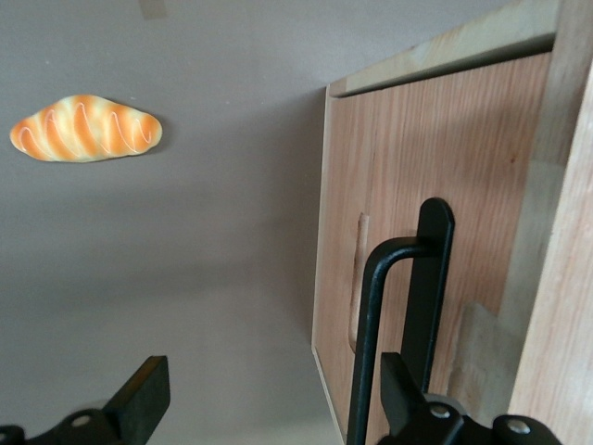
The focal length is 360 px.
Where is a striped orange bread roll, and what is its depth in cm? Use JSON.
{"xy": [86, 128], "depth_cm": 34.3}
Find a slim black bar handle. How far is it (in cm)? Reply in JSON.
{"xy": [371, 324], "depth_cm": 19.0}
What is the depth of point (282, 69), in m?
0.390
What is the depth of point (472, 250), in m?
0.151
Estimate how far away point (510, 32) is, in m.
0.122
